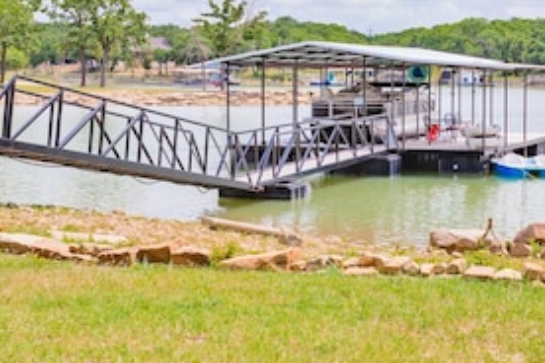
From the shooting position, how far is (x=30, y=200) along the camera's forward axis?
73.2ft

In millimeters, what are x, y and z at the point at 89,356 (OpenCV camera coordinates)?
(-1209, 1159, 6997)

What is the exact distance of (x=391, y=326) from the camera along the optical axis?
8044mm

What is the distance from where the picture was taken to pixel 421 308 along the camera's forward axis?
28.4 ft

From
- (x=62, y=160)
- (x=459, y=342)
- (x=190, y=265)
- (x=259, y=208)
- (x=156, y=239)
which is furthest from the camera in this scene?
(x=259, y=208)

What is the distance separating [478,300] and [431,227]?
456 inches

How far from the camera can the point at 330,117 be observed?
31.1 m

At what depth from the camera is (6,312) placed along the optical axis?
26.9ft

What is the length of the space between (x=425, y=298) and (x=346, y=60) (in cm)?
2263

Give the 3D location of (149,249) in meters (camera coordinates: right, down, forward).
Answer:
(-1.29, 0.71, 11.04)

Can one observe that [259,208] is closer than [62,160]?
No

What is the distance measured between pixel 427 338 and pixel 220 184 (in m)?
14.5

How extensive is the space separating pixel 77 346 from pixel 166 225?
10042 mm

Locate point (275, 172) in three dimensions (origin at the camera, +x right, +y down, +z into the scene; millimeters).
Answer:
(73, -204, 24448)

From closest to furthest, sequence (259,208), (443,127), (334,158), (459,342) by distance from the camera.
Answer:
1. (459,342)
2. (259,208)
3. (334,158)
4. (443,127)

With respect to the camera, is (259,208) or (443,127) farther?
(443,127)

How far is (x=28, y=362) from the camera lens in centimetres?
682

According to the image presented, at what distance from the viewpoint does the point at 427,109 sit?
37159 millimetres

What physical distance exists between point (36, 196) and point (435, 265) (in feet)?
45.4

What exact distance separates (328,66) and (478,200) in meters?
8.22

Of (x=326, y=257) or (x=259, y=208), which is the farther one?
(x=259, y=208)

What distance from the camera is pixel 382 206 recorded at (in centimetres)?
2424

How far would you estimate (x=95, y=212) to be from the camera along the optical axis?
1897 cm
